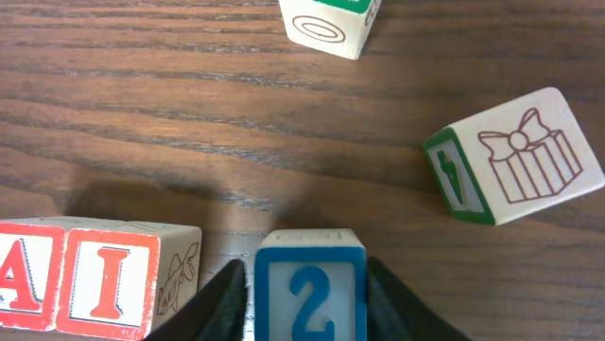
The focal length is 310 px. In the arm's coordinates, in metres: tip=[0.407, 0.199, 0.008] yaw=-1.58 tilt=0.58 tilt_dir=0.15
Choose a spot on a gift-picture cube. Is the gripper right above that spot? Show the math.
Gift-picture cube: at (513, 161)
Going straight down, the gripper lands at: (299, 281)
Error right in the image ≈ 0.059 m
Error up in the image ≈ 0.035 m
Image right, in the arm's axes = (cos(yaw), sin(yaw)) = (cos(-1.58), sin(-1.58)) = (-0.009, -1.000)
Image up, in the arm's axes = (-sin(yaw), cos(yaw)) = (1.000, -0.009)
Move = error right × image right + error up × image up = 0.059 × (-0.009, -1.000) + 0.035 × (1.000, -0.009) = (0.034, -0.059) m
Target = tip + move = (0.407, 0.199) + (0.034, -0.059) = (0.441, 0.140) m
Distance to move = √(0.034² + (-0.059)²) = 0.068 m
Lined up (within 0.02 m)? 0.068 ≥ 0.02, so no
